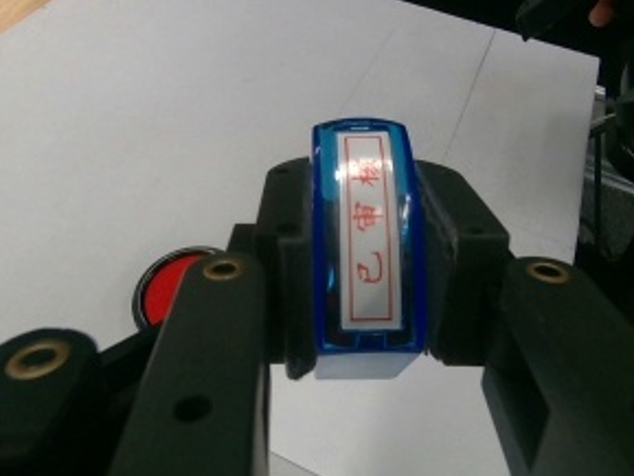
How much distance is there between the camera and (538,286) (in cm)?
7.5

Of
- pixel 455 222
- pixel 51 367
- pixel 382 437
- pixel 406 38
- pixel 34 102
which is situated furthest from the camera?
pixel 406 38

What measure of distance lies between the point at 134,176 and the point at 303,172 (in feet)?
0.840

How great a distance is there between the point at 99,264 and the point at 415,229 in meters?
0.246

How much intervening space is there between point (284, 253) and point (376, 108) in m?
0.335

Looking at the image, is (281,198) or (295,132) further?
(295,132)

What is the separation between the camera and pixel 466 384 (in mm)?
266

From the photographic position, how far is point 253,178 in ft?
1.125

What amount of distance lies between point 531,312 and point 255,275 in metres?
0.043

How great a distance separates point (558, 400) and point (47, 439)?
0.200ft

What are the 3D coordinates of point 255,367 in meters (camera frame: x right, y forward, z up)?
(-0.008, 0.060, -0.016)

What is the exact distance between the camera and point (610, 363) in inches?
2.33

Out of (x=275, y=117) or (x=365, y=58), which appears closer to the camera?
(x=275, y=117)

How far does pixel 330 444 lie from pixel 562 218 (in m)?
0.235

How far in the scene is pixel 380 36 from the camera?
46.0 centimetres

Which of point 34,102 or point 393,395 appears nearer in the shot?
point 393,395

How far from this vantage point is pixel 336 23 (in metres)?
0.466

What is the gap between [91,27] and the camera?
1.416 ft

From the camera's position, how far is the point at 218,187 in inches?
13.22

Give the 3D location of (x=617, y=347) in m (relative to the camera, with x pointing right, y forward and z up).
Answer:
(0.040, 0.062, -0.015)

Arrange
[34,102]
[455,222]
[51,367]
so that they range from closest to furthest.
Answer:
[51,367], [455,222], [34,102]

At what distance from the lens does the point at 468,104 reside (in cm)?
41.1

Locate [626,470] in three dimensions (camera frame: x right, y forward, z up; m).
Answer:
(0.031, 0.046, -0.023)
